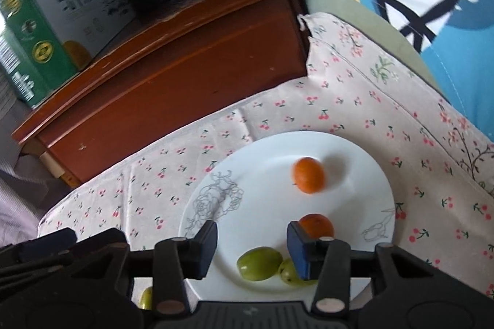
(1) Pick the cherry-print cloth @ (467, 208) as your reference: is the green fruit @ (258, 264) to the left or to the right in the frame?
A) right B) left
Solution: B) left
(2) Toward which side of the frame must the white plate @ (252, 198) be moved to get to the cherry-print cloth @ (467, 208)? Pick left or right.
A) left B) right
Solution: B) right
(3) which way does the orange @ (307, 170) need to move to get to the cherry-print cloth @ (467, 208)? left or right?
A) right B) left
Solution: A) right
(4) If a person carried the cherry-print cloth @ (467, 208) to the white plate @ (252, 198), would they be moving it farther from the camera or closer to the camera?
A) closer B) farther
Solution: B) farther
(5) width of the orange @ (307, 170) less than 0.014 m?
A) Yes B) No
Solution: B) No
